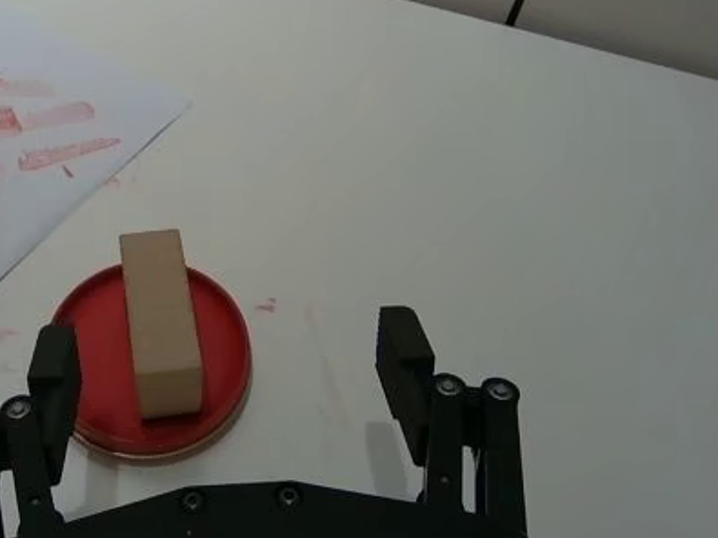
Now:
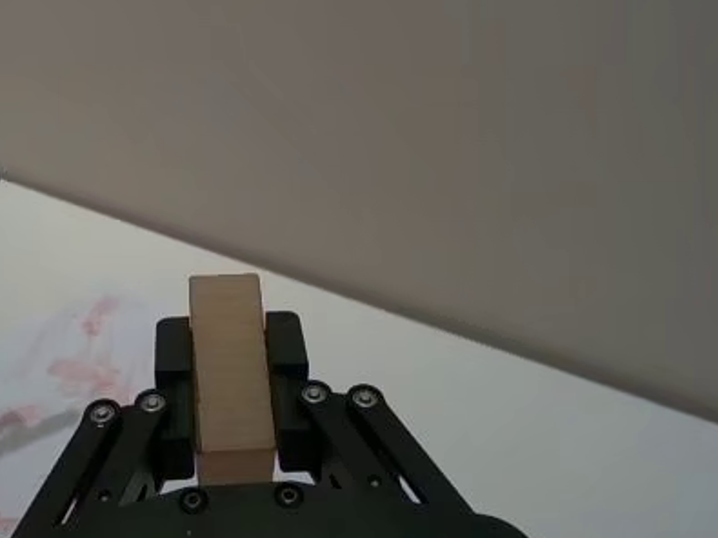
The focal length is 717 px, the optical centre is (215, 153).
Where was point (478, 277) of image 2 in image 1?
out of view
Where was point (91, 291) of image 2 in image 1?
out of view
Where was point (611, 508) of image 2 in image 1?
[258, 38]
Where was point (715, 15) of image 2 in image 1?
out of view
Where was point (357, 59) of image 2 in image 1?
out of view
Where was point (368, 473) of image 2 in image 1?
on the gripper
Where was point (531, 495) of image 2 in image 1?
[192, 36]
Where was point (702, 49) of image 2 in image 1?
out of view
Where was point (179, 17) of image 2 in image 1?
out of view
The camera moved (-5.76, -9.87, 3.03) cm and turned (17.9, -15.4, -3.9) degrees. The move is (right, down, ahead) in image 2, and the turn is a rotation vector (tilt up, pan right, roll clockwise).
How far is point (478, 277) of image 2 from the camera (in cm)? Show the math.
In image 1: out of view, so can't triangulate
Depth ≈ 40.2 cm
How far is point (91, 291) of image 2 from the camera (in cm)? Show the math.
In image 1: out of view, so can't triangulate
Depth ≈ 44.6 cm
